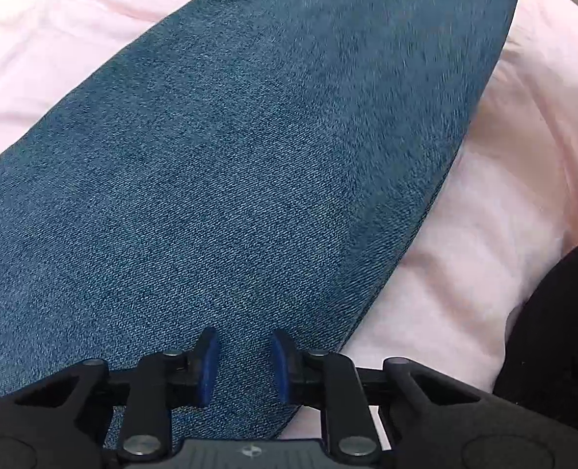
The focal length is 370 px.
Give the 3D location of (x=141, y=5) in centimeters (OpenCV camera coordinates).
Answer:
(-13.0, -21.4, 27.2)

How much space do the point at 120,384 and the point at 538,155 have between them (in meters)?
0.25

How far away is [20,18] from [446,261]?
485 mm

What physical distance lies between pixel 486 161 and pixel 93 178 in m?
0.21

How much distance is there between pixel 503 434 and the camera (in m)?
0.06

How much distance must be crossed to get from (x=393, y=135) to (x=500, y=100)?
103 mm

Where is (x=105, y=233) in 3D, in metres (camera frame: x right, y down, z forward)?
(-0.087, -0.001, 0.160)

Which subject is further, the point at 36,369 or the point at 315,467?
the point at 36,369

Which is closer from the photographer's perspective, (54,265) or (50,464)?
(50,464)

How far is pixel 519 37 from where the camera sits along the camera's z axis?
246 millimetres

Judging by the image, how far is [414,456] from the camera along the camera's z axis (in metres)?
0.06

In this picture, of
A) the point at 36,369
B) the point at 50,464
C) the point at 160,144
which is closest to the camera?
the point at 50,464

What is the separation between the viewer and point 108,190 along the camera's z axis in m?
0.17

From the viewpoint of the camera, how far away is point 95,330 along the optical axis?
144 mm

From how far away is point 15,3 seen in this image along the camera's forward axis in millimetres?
311

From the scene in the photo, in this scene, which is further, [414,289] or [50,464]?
[414,289]

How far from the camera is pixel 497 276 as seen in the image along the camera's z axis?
161 mm

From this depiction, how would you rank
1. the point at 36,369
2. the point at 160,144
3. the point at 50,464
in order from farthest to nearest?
1. the point at 160,144
2. the point at 36,369
3. the point at 50,464

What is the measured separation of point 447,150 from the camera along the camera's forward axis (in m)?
0.18

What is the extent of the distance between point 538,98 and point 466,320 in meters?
0.18

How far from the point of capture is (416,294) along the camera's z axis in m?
0.16

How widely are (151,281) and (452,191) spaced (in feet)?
0.51

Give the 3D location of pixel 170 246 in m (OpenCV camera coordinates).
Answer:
(-0.053, 0.005, 0.159)
